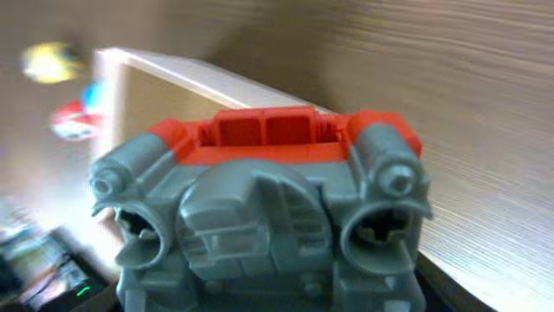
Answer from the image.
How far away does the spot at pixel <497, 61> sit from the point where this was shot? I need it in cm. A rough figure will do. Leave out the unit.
18
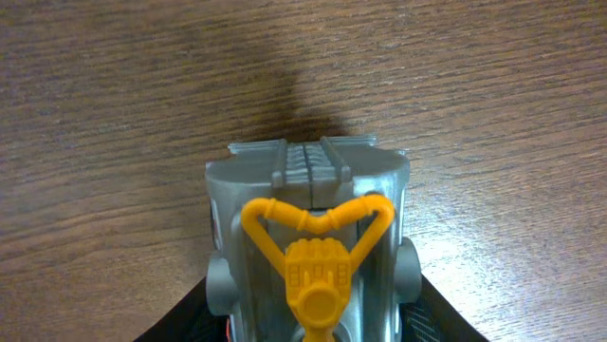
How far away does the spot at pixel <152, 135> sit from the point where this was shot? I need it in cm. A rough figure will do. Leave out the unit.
12
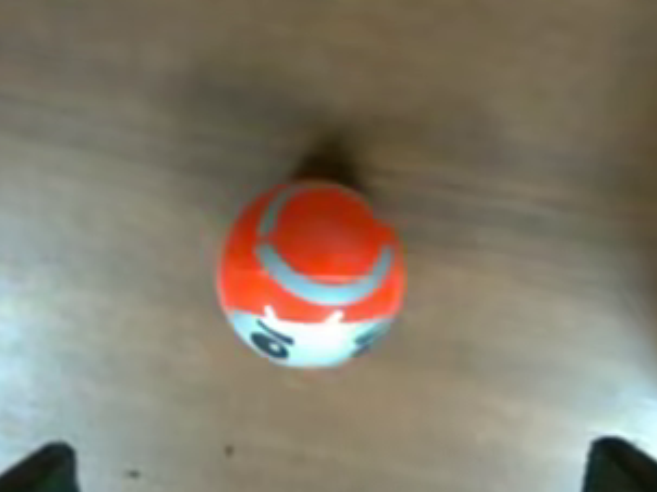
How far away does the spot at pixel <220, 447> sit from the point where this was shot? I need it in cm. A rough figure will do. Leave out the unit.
30
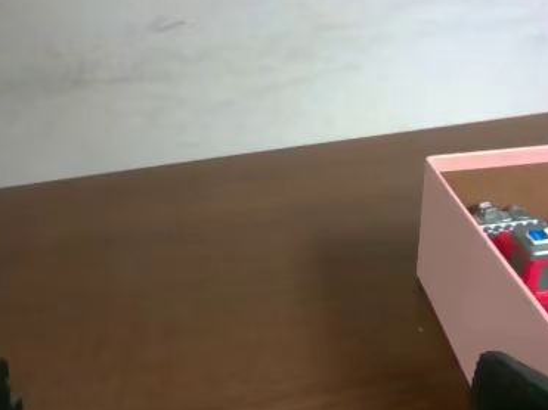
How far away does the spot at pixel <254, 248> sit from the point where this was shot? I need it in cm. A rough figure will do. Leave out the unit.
44
